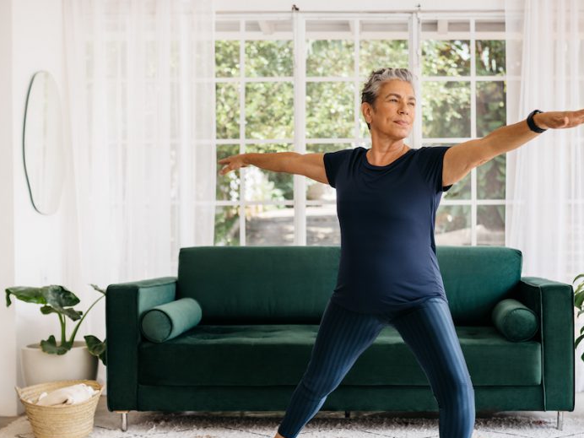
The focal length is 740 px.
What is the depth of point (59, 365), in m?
3.758
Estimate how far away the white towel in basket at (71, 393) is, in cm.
333.2
